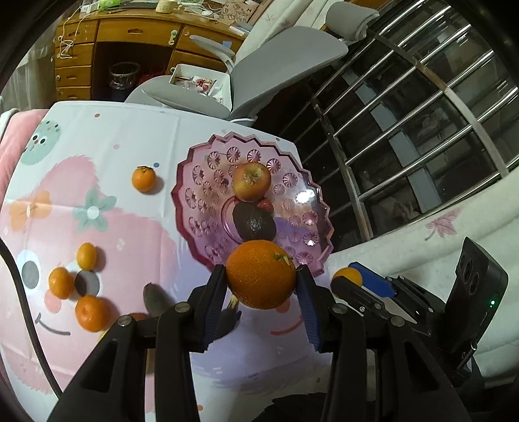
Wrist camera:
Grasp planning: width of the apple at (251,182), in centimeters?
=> That'd be about 6.4cm.
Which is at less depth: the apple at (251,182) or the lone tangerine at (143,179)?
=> That's the lone tangerine.
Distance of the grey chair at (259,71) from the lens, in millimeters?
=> I'd estimate 528mm.
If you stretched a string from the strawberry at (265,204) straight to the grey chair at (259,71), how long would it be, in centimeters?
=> It comes to 49.9cm.
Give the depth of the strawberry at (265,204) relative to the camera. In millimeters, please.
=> Its depth is about 344mm.
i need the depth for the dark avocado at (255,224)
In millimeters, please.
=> Around 299mm.
